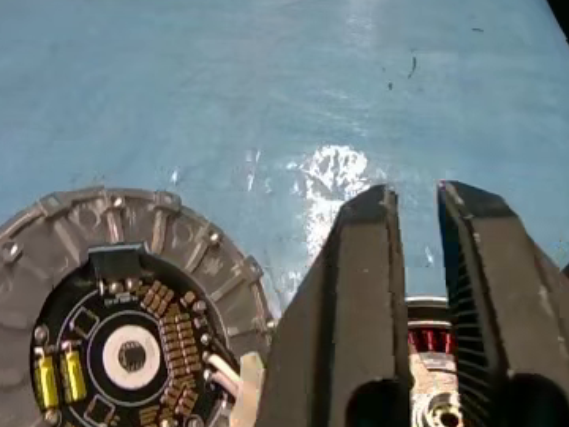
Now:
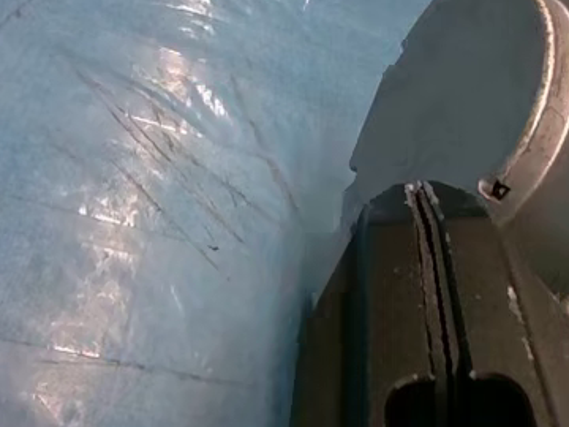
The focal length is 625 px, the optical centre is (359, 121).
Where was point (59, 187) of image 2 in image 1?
hidden
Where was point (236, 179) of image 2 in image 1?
hidden
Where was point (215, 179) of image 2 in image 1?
hidden
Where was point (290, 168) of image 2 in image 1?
hidden
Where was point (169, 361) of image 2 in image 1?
out of view
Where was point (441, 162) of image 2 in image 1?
hidden
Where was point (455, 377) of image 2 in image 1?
on the gripper
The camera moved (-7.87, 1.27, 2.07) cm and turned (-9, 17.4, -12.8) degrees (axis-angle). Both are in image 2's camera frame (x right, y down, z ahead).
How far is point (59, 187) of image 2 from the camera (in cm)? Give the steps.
In image 1: hidden, so can't triangulate
Depth ≈ 16.2 cm
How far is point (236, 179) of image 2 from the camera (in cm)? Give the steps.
In image 1: hidden, so can't triangulate
Depth ≈ 19.1 cm
